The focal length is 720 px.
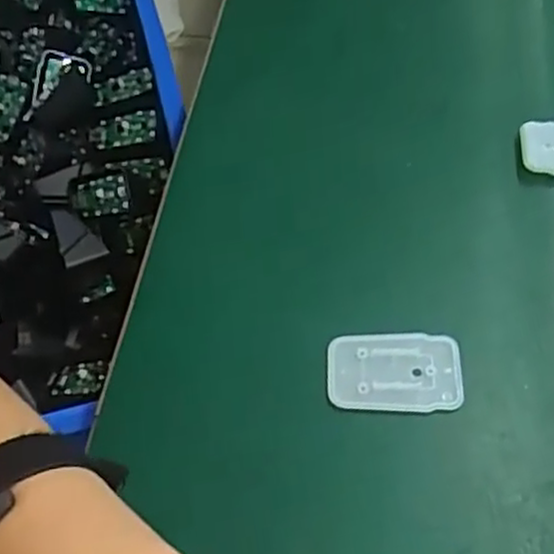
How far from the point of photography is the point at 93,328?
0.614 metres

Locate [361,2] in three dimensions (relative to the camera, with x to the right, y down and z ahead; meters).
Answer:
(0.062, -0.201, 0.528)

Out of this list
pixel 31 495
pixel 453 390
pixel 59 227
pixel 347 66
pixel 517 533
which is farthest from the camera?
pixel 59 227

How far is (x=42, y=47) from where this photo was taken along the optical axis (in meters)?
0.692

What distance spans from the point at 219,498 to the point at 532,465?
0.157m

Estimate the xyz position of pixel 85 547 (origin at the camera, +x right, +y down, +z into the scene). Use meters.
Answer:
(-0.063, 0.090, 0.240)

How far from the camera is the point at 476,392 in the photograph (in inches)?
14.30

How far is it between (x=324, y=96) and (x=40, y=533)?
32.8 centimetres

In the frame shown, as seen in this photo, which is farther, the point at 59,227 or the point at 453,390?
the point at 59,227

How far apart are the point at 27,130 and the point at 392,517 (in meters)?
0.464

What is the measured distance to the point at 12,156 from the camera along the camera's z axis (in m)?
0.640

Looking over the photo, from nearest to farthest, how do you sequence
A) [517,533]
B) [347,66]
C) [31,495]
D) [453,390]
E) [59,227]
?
[31,495], [517,533], [453,390], [347,66], [59,227]

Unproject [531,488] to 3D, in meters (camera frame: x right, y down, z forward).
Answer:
(0.122, 0.101, 0.335)

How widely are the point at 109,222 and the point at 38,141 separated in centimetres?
8.9

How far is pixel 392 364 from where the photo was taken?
0.373 metres

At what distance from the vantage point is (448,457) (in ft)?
1.139

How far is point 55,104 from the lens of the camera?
0.646 m

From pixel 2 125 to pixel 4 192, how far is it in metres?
0.063

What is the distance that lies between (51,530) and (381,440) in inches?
6.61

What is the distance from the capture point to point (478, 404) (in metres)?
0.360

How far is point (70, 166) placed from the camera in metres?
0.646

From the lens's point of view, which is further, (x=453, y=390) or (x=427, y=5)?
(x=427, y=5)

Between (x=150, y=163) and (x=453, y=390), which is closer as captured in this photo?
(x=453, y=390)
